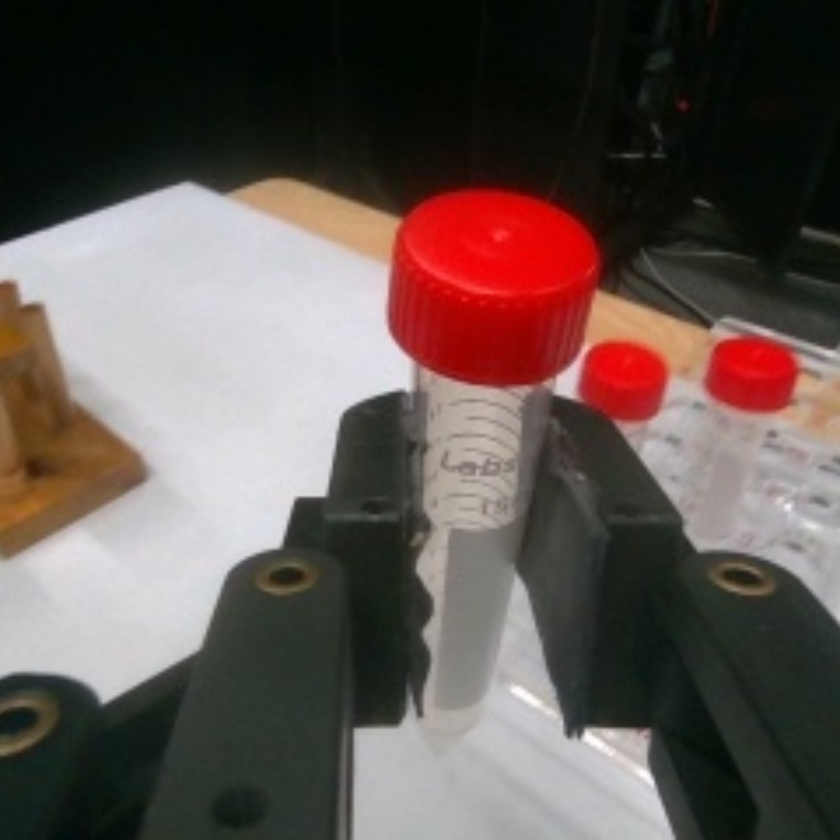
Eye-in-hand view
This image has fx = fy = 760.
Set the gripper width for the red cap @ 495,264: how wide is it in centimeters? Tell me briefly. I'd say 1.7 cm.
